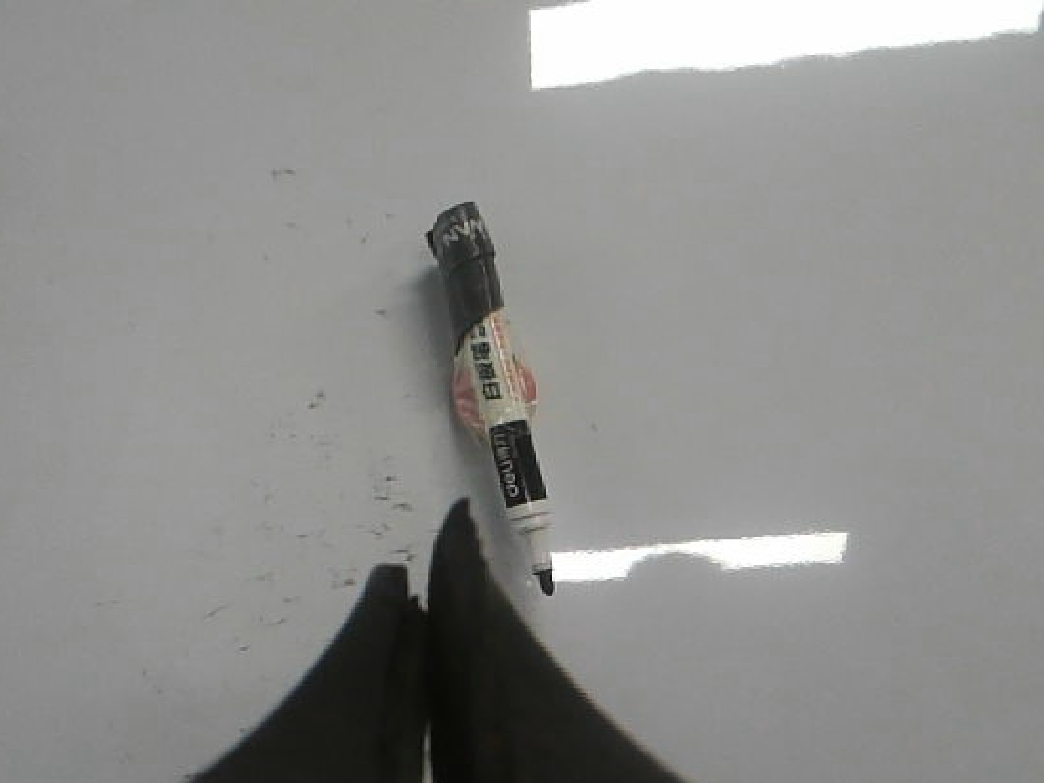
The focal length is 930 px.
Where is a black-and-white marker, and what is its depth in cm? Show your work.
Pixel: (491, 392)
Opposite edges: (464, 203), (515, 525)
Size in the image = √((515 − 464)² + (525 − 203)²) = 326 px
True size ≈ 11.4 cm
Depth = focal length × true size ÷ size in the image = 930 × 11.4 ÷ 326 = 32.5 cm
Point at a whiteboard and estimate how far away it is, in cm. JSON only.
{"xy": [52, 344], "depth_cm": 35.4}
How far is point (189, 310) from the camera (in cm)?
35.5
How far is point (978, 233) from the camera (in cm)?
35.1
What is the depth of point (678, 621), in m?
0.324
